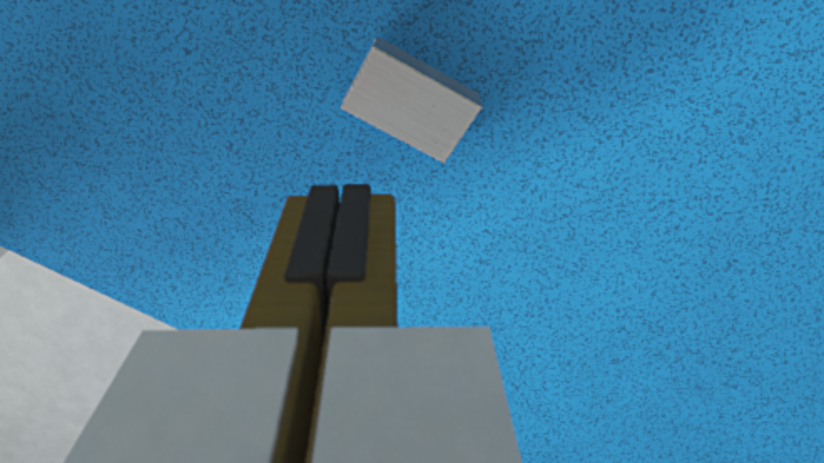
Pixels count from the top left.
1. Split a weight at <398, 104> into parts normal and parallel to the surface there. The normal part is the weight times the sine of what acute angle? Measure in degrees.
90
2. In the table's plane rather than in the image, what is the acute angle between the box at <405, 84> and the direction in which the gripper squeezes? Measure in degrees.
30
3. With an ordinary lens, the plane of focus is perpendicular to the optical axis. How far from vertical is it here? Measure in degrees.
57
